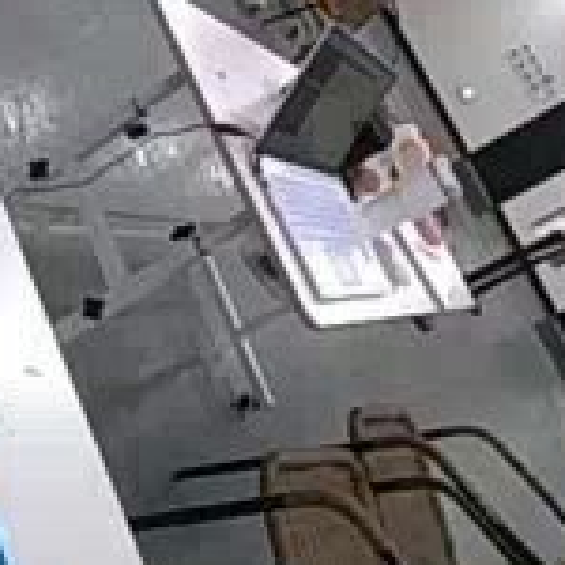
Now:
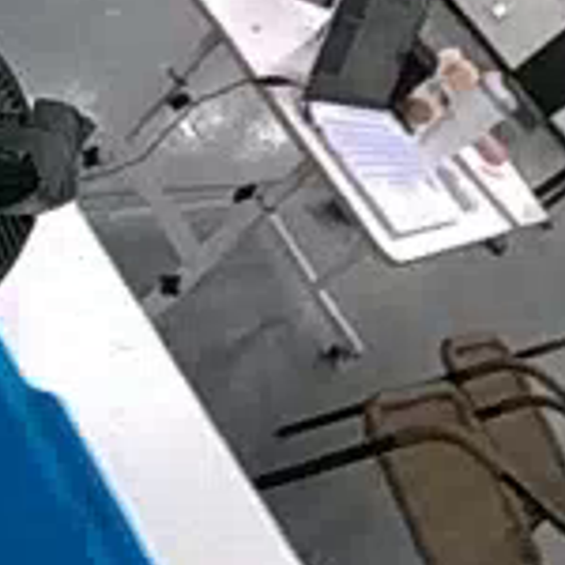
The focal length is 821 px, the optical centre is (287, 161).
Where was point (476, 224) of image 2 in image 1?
[403, 300]
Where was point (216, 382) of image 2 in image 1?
[119, 414]
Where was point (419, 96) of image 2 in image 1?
[370, 166]
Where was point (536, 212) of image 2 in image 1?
[464, 298]
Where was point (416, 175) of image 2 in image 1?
[353, 242]
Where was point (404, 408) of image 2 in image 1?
[301, 470]
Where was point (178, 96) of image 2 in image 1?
[137, 125]
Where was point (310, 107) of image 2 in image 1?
[260, 161]
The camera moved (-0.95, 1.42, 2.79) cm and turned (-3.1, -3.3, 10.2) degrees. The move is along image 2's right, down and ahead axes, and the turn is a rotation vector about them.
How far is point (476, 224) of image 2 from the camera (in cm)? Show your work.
Match in image 1: (403, 300)
Lens distortion: small
Corrected for the turn = (403, 300) rotated by (3.1, 3.3, -10.2) degrees = (469, 229)
Shift in x = 469 - 476 = -7 px, too small to triangulate
Estimated depth ≈ 152.2 cm
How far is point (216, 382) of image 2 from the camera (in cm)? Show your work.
Match in image 1: (119, 414)
Lens distortion: small
Corrected for the turn = (119, 414) rotated by (3.1, 3.3, -10.2) degrees = (212, 385)
Shift in x = 212 - 216 = -4 px, too small to triangulate
Estimated depth ≈ 184.8 cm
